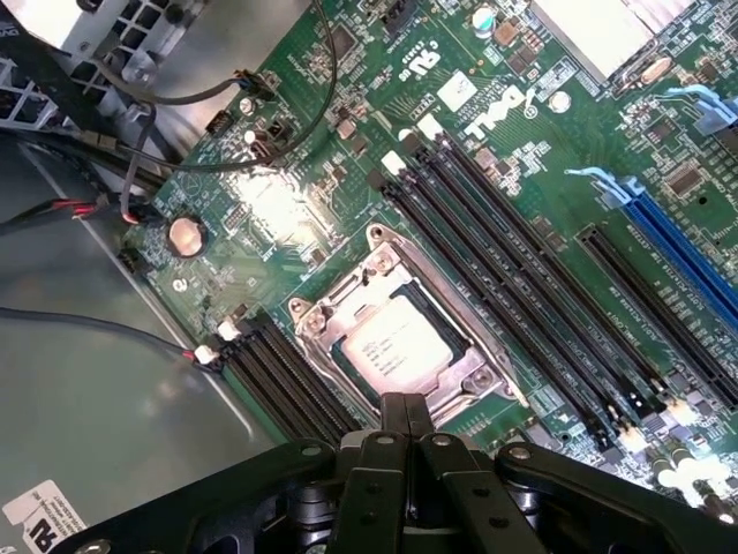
> Is the green motherboard located at (543, 173) at less than 10 centimetres from the camera?
no
> Depth to the cpu located at (393, 346), please. In centimeters, please. Digits only.
21.2
> Where along the depth axis is the surface at (647, 431), counting from the camera? In centimeters, please. Digits only.
18.0
> Tell me how far it is between the cpu located at (393, 346) and the green motherboard located at (543, 173). In centimeters, please. Digits only.
10.0
> Tell me the distance between the surface at (571, 260) and the surface at (647, 431). In centimeters, please. Digits only.
7.5
> How far off is the surface at (537, 74) from the surface at (210, 395)? In centimeters, please. Digits only.
21.8
> In this picture, how far from the camera is the surface at (571, 260)? In centimeters, please. Digits only.
19.1
> Estimate the distance between the camera and the surface at (569, 88). In centimeters, please. Digits only.
18.0
